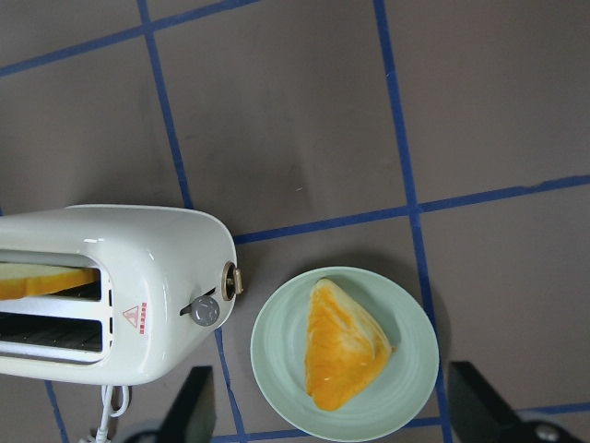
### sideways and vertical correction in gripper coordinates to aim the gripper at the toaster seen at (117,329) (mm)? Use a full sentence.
The alignment correction needed for the toaster seen at (117,329) in gripper coordinates is 150 millimetres to the left and 44 millimetres down.

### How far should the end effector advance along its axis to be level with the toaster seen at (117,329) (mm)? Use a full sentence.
Only counting the approach direction, the toaster is forward of the fingertip plane by 165 millimetres.

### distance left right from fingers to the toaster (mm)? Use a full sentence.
The horizontal offset in the image from the tool tip to the toaster is 150 millimetres to the left.

